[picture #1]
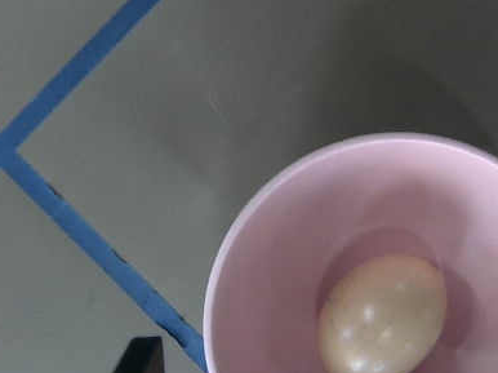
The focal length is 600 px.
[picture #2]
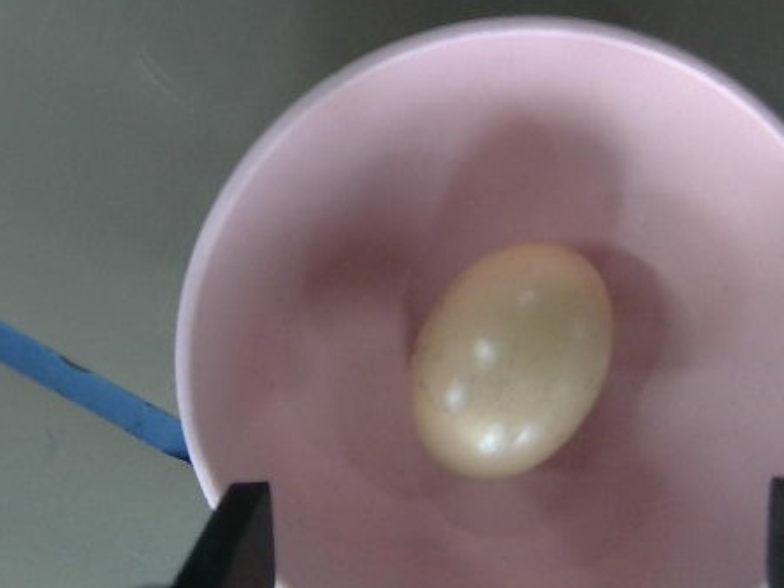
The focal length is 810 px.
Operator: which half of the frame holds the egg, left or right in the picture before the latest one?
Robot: right
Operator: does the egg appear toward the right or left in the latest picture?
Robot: right
